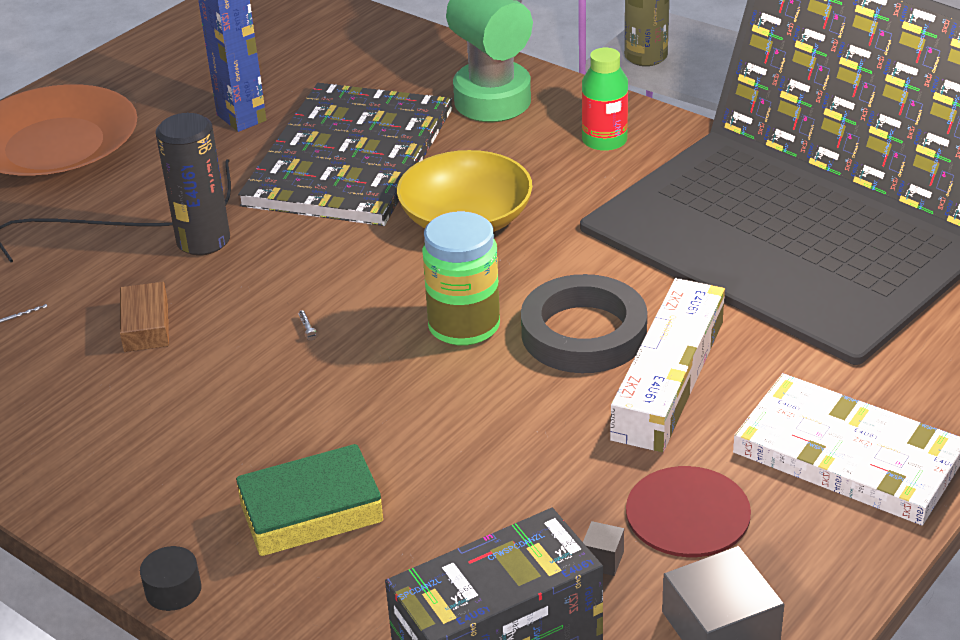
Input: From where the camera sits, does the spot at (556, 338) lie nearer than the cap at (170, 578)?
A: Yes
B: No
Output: B: No
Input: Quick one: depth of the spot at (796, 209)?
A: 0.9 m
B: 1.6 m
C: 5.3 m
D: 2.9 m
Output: B: 1.6 m
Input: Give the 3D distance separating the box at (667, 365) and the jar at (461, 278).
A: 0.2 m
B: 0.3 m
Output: A: 0.2 m
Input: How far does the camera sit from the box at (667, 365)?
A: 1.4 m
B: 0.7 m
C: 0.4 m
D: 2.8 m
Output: A: 1.4 m
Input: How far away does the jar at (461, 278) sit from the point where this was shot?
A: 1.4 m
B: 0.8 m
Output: A: 1.4 m
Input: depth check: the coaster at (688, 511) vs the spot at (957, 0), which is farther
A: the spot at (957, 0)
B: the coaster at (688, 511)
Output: A: the spot at (957, 0)
